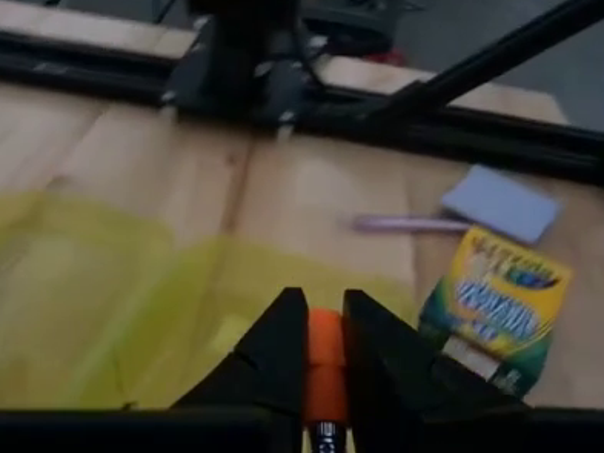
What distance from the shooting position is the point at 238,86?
0.45 meters

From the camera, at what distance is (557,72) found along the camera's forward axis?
9.894 ft

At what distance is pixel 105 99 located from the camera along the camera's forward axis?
0.47 m

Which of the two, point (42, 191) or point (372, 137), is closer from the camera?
point (42, 191)

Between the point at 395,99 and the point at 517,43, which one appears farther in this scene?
the point at 395,99

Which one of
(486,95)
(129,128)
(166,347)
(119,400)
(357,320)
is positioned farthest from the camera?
(486,95)

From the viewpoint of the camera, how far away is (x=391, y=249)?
1.226 ft

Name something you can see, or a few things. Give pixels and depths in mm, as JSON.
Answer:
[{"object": "orange pencil", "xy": [326, 343], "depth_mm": 97}]

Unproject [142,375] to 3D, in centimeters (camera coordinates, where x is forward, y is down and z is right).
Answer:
(26.3, 8.0, -8.6)

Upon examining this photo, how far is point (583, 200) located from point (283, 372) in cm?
47.4

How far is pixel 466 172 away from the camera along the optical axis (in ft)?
1.54

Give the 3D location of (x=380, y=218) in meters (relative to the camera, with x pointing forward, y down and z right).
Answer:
(0.392, -0.006, 0.061)

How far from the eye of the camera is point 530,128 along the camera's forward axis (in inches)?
19.92

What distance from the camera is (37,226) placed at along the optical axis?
330mm

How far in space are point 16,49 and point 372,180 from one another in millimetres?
384

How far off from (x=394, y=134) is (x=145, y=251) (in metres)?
0.26

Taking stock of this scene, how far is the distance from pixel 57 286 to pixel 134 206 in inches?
3.53

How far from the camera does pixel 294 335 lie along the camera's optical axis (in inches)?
3.22
